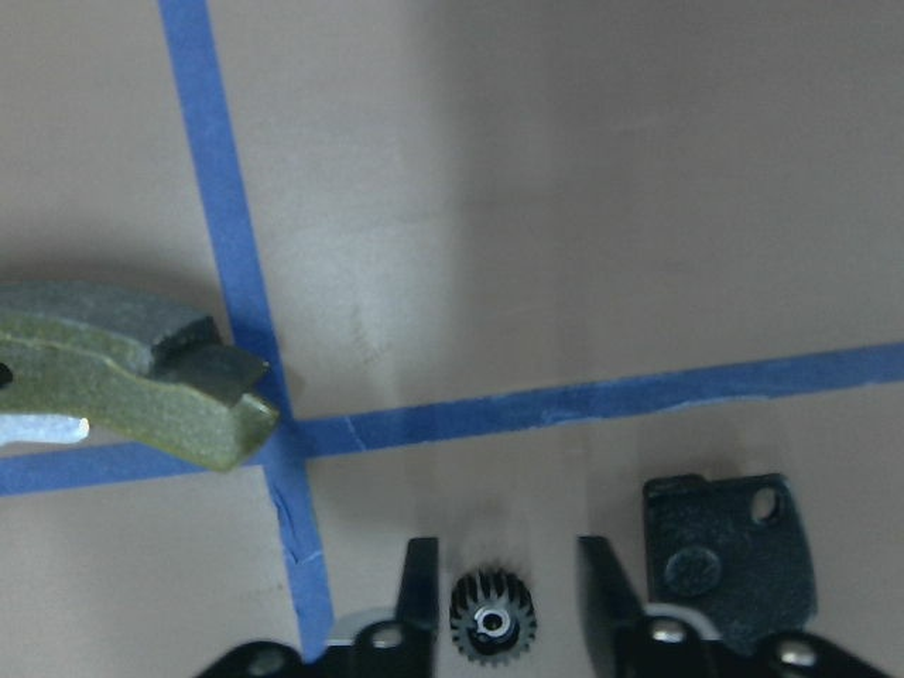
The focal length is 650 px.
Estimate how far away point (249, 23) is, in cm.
13.7
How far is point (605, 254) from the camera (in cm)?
15.2
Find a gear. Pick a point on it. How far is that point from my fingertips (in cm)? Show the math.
Where the fingertips would meet: at (506, 575), depth ≈ 16.0 cm
Gear: at (490, 610), depth ≈ 16.5 cm
Forward = object depth − fingertip depth = 16.5 − 16.0 = 0.5 cm
Right of the fingertips ≈ -0.4 cm
Down from the fingertips ≈ 1.0 cm
Total distance = √(forward² + right² + down²) = √(0.5² + (-0.4)² + 1.0²) = 1.2 cm
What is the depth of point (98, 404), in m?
0.129
